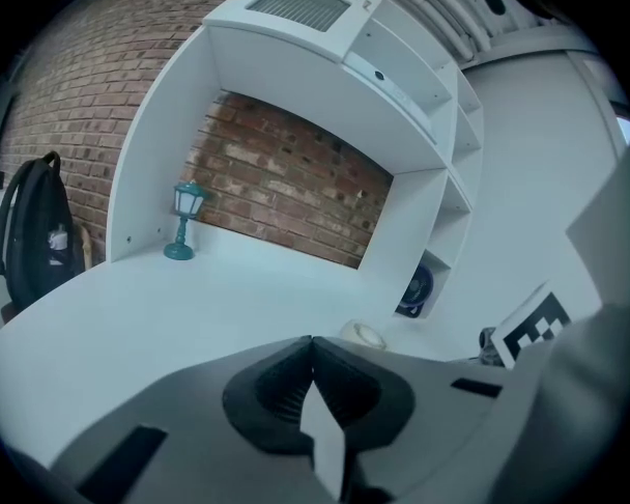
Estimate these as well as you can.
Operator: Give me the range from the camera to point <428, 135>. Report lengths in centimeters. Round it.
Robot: Approx. 31 cm
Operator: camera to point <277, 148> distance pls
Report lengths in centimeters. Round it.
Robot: Approx. 49 cm
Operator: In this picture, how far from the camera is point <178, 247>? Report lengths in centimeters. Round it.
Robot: Approx. 32 cm
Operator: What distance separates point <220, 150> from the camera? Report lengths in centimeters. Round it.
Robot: Approx. 43 cm
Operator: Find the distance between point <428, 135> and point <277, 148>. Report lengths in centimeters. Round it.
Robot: Approx. 48 cm
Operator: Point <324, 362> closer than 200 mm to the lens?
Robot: Yes
